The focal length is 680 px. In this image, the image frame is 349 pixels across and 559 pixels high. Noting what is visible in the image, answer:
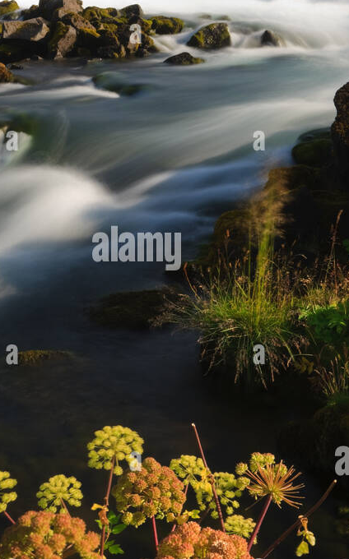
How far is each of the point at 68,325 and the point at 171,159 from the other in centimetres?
646

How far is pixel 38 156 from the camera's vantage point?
563 inches

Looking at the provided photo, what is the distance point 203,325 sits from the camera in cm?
760

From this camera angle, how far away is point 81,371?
24.9 feet

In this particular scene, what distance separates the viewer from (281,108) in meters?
16.4

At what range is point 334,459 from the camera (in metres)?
5.73

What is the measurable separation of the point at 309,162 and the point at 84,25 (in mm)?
14488

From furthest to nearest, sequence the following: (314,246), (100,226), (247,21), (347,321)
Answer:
(247,21), (100,226), (314,246), (347,321)

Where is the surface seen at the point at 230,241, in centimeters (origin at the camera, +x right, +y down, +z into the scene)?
(73, -51, 910)

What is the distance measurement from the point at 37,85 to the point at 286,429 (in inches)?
623

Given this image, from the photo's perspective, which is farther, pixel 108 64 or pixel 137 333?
pixel 108 64

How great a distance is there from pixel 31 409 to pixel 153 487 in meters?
4.88

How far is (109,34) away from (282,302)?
59.8 ft

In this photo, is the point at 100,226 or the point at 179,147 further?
the point at 179,147

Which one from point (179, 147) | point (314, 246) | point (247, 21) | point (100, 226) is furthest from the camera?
point (247, 21)

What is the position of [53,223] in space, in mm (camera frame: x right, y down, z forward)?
(-2102, -979, 11693)

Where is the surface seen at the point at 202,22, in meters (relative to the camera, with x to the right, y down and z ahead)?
(1.09, -10.05, 26.72)

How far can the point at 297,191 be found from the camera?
32.8 ft

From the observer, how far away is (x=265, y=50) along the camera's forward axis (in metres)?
23.2

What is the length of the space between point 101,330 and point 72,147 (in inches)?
290

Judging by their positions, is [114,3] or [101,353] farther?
[114,3]

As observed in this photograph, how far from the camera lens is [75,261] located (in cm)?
1045

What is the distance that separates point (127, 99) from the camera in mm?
18419
